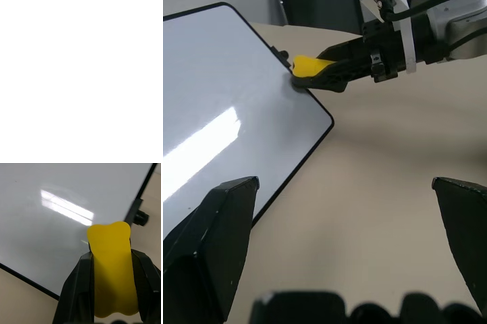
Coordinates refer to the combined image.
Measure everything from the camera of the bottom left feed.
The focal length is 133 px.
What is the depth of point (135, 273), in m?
0.081
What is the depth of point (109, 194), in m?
0.113
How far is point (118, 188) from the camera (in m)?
0.113
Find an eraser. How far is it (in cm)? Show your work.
Pixel: (111, 270)
Edge pixels: (108, 225), (116, 312)
Size in the image = sqrt((116 - 108)^2 + (312 - 225)^2) = 87 px
Real size ≈ 5.9 cm
Distance = focal length * real size / size in the image = 133 * 5.9 / 87 = 9.0 cm
